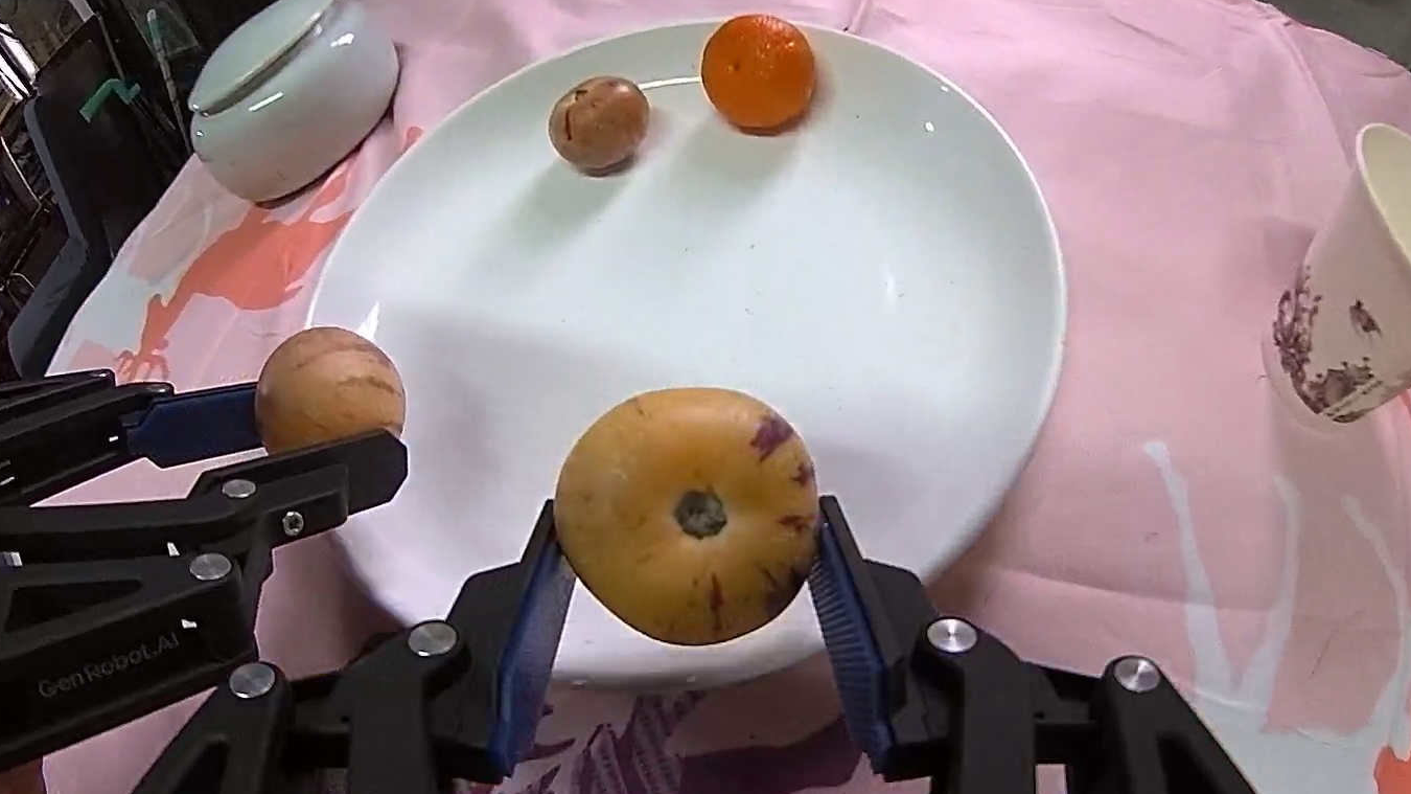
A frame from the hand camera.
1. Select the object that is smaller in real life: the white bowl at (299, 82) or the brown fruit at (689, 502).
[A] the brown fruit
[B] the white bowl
A
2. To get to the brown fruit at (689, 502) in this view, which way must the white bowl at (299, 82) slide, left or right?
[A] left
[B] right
B
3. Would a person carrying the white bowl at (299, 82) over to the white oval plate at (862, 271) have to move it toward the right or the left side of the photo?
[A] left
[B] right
B
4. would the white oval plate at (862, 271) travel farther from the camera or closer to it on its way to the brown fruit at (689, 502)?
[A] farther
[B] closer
B
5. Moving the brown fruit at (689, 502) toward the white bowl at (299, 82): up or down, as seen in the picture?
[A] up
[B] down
A
